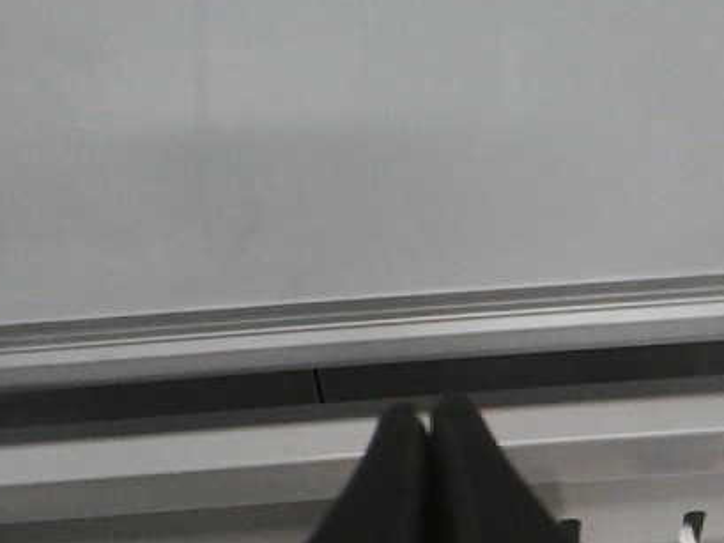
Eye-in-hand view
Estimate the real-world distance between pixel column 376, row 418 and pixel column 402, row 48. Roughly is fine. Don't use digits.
Twelve centimetres
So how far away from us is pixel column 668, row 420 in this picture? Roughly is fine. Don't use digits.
Twenty-five centimetres
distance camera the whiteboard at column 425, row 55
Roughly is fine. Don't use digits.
Nineteen centimetres
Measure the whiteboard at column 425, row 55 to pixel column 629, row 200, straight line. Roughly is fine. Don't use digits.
Seven centimetres
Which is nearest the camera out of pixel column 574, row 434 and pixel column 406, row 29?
Pixel column 406, row 29
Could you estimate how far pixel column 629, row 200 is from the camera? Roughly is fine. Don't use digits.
Twenty-three centimetres
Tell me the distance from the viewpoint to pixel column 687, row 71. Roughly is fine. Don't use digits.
Twenty centimetres
